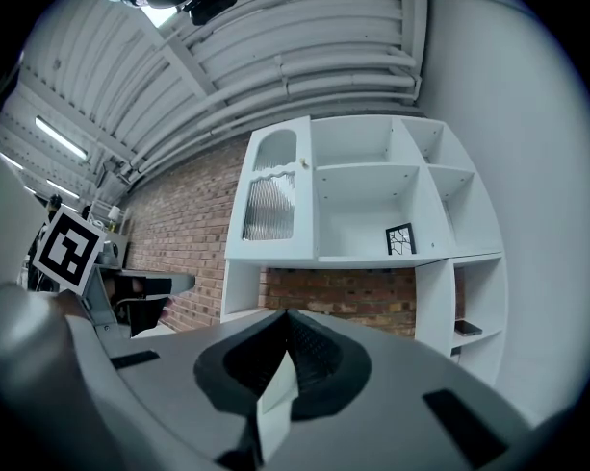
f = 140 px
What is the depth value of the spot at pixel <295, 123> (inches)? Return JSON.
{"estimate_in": 21.9}
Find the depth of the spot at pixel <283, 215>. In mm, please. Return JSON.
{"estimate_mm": 439}
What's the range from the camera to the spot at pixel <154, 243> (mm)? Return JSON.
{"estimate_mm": 1060}
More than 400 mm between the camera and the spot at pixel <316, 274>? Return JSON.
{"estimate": true}
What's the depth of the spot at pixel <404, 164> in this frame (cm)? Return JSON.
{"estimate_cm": 40.9}
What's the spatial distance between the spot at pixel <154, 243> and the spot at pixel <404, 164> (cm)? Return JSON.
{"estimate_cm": 188.1}
